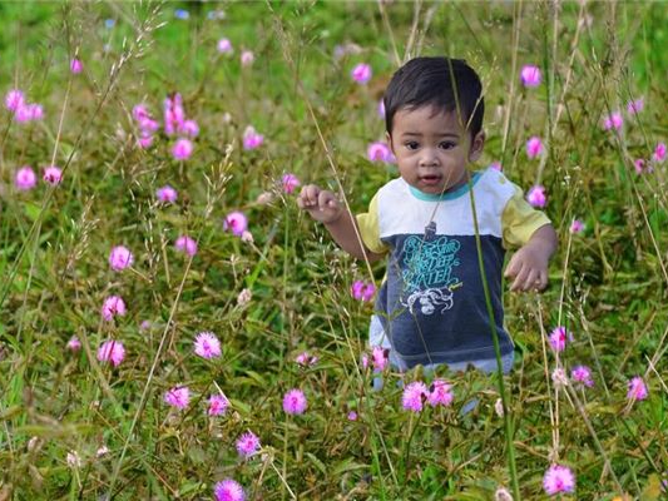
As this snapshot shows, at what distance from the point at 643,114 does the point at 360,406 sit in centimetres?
256

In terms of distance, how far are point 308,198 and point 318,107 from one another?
2861 millimetres

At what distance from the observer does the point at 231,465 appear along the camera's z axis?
133 inches

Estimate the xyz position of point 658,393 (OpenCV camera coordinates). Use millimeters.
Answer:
(622, 275, 4159)

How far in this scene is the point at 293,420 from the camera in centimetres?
384

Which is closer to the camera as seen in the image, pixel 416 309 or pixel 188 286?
pixel 416 309

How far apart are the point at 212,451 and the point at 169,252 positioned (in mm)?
1671

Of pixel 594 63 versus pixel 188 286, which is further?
pixel 188 286

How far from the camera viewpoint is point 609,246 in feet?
16.6

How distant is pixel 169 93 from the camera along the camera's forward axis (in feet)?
19.3

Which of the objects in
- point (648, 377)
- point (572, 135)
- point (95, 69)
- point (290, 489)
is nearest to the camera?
point (290, 489)

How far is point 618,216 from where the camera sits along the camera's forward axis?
17.8ft

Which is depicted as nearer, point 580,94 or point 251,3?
point 580,94

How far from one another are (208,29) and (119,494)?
3145mm

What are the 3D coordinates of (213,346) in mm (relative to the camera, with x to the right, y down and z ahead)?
(-205, 164, 3705)

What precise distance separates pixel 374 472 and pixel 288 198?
1.85ft

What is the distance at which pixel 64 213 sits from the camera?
476cm

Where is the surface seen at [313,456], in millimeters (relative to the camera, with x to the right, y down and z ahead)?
(-32, 329, 3462)

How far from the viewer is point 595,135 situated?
543 cm

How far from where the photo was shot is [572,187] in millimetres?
4059

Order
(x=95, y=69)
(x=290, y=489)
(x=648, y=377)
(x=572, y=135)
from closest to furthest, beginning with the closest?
(x=290, y=489), (x=648, y=377), (x=572, y=135), (x=95, y=69)

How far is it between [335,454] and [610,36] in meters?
0.97

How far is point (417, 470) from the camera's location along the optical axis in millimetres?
3525
